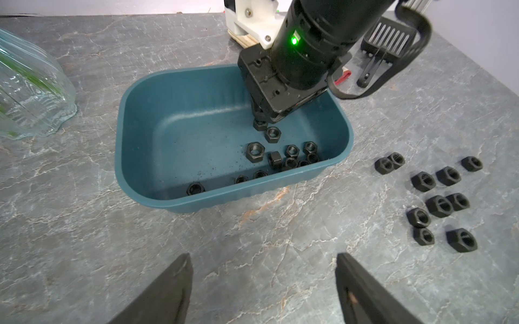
> gap between jaw tips and the box seen at <208, 146>?
(a) 0.660m
(b) 0.186m
(c) 0.351m
b
